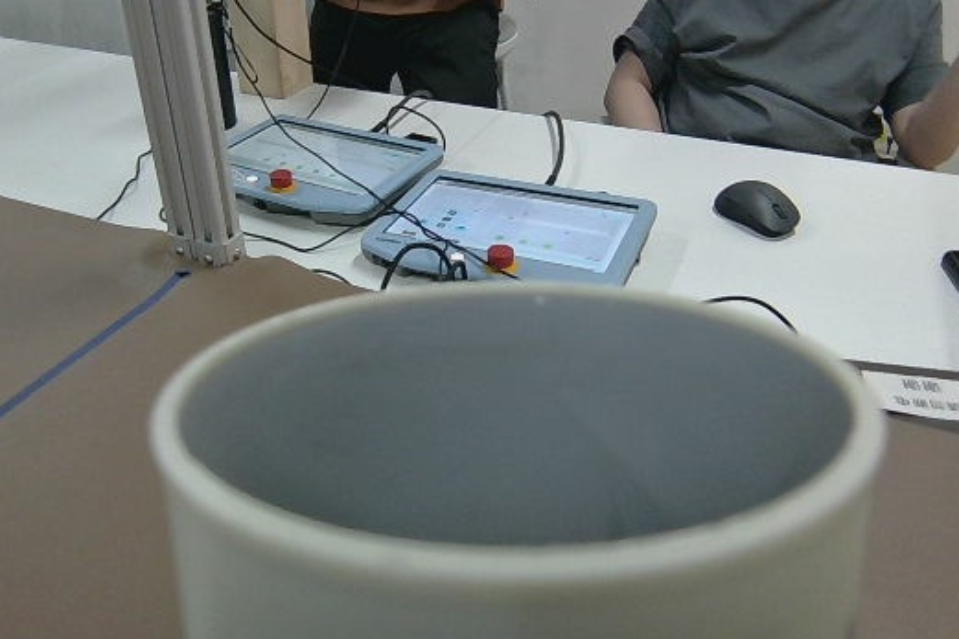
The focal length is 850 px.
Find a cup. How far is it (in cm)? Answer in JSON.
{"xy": [490, 499], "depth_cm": 13.4}
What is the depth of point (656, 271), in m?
0.948
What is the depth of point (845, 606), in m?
0.091
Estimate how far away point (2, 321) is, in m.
0.717
